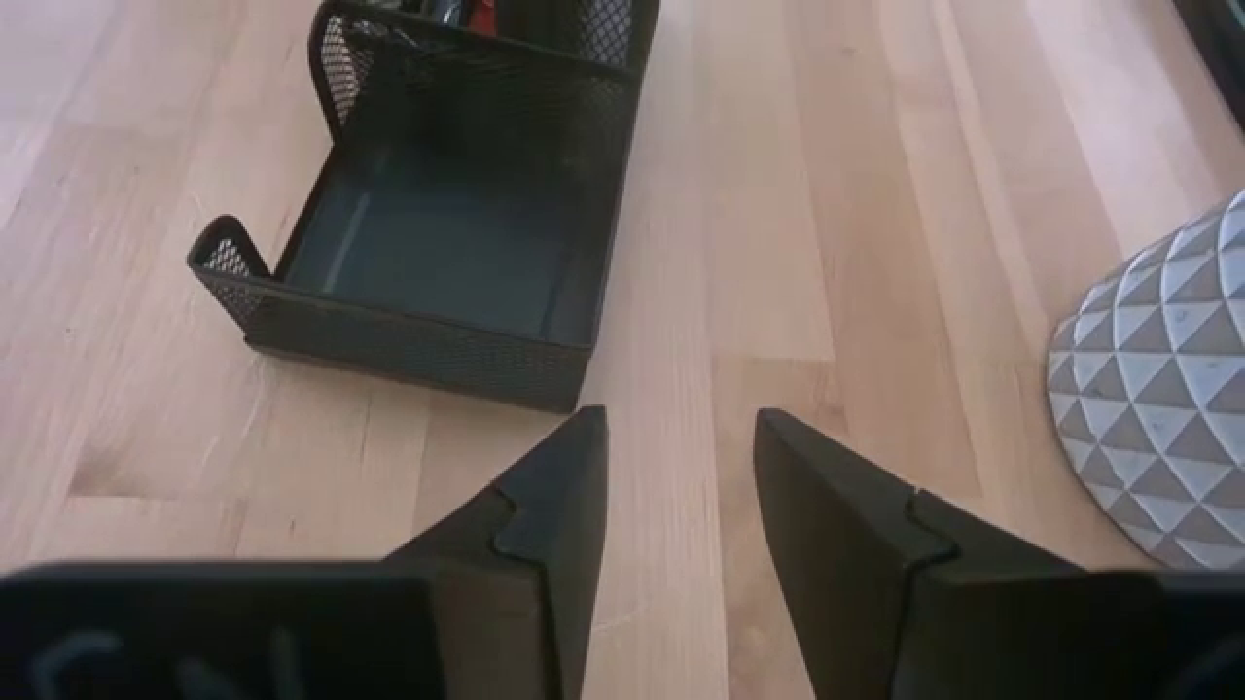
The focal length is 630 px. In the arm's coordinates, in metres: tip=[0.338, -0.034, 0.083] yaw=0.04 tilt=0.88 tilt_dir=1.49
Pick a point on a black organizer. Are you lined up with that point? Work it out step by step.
Black organizer: pixel (434, 284)
Going straight down, the gripper lands at: (611, 555)
Error right in the picture ~ -0.063 m
Error up in the picture ~ 0.086 m
Picture right, in the arm's axes = (cos(yaw), sin(yaw)) = (cos(0.04), sin(0.04)) = (0.999, 0.040)
Picture up, in the arm's axes = (-sin(yaw), cos(yaw)) = (-0.040, 0.999)
Move = error right * picture right + error up * picture up = -0.063 * (0.999, 0.040) + 0.086 * (-0.040, 0.999) = (-0.066, 0.083) m
Goal = tip + move = (0.338, -0.034) + (-0.066, 0.083) = (0.272, 0.049) m
Length of the move = sqrt((-0.066)**2 + 0.083**2) = 0.106 m
Lined up (within 0.02 m)? 0.106 >= 0.02, so no
